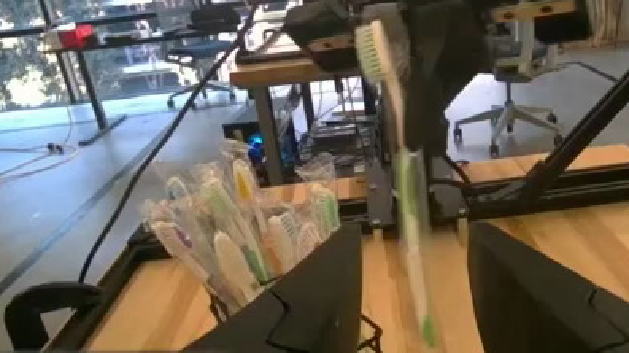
[request] How much approach distance remains between the fingertips and the toothbrush at pixel (237, 272)?
[reply] 18.7 centimetres
[request] Where does the toothbrush at pixel (237, 272) lie vertically with respect to the gripper's line of approach, according to the wrist camera?
[reply] Down 13.3 centimetres
[request] How far is the toothbrush at pixel (237, 272) displaced sideways from the gripper fingers?
[reply] Left 9.8 centimetres
